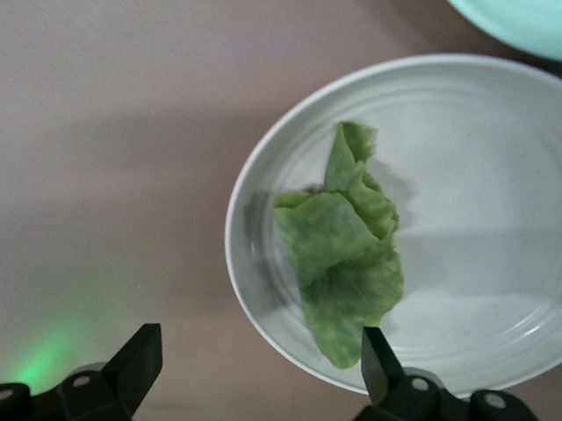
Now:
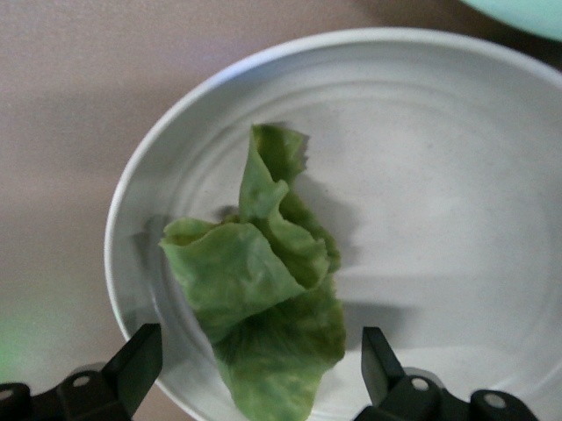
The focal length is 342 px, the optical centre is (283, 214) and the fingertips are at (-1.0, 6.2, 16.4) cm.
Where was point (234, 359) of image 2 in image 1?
[318, 300]
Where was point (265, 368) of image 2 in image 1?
[340, 309]
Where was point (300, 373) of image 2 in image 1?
[365, 315]
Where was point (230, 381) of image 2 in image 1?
[314, 319]
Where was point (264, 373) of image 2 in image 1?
[339, 313]
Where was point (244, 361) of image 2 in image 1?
[325, 303]
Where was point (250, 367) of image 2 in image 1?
[329, 308]
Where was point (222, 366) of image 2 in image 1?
[308, 306]
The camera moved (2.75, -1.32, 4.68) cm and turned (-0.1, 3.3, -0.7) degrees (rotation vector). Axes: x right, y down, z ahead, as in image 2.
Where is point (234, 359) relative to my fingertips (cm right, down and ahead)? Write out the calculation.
In image 1: (318, 300)
Lens distortion: small
With the camera's turn undone = (318, 300) rotated by (0.1, -3.3, 0.7) degrees = (297, 299)
Disparity in x = 297 - 234 = 63 px
Pixels from centre = 297 - 283 = 14 px
Depth = (focal length * move right - pixels from centre * move ahead) / disparity = (342 * 2.75 - 14 * 4.68) / 63 = (940.5 - 65.52) / 63 = 874.98 / 63 = 13.9 cm
Right of the camera = (x - centre x) * depth / focal length = (234 - 283) * 13.9 / 342 = -2.0 cm
Down from the camera = (y - centre y) * depth / focal length = (359 - 214) * 13.9 / 342 = 5.9 cm
From the fingertips = (right, down, depth) - fingertips = (-2.0, 5.9, 13.9) - (-1.0, 6.2, 16.4) = (-1.0, -0.3, -2.5) cm
Between the fingers? yes
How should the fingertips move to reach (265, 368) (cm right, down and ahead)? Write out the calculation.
In image 1: (340, 309)
Lens distortion: small
With the camera's turn undone = (340, 309) rotated by (0.1, -3.3, 0.7) degrees = (319, 308)
Disparity in y = 308 - 368 = -60 px
Pixels from centre = 308 - 214 = 94 px
Depth = (focal length * move down - pixels from centre * move ahead) / disparity = (342 * (-1.32) - 94 * 4.68) / (-60) = (-451.44 - 439.92) / (-60) = -891.36 / (-60) = 14.9 cm
Right of the camera = (x - centre x) * depth / focal length = (265 - 283) * 14.9 / 342 = -0.8 cm
Down from the camera = (y - centre y) * depth / focal length = (368 - 214) * 14.9 / 342 = 6.7 cm
From the fingertips = (right, down, depth) - fingertips = (-0.8, 6.7, 14.9) - (-1.0, 6.2, 16.4) = (0.2, 0.5, -1.5) cm
Between the fingers? yes
